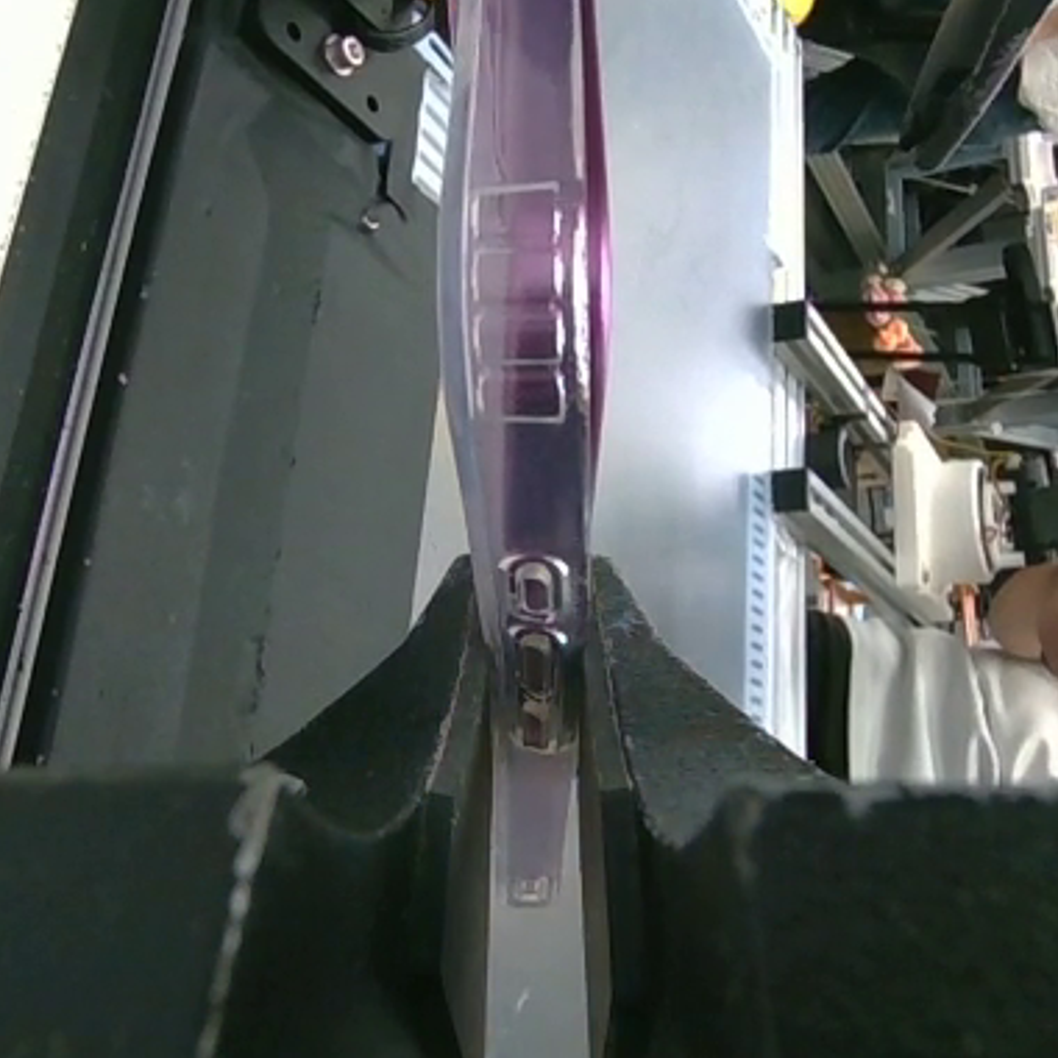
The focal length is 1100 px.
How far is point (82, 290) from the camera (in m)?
0.278
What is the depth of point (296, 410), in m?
0.333
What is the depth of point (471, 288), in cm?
8.2
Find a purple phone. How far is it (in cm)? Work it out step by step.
Position in the image: (524, 190)
Edge pixels: (444, 380), (602, 380)
Span in the image = 602 - 444 = 158 px
Real span ≈ 1.2 cm
Distance = focal length * real span / span in the image = 1100 * 1.2 / 158 = 8.4 cm
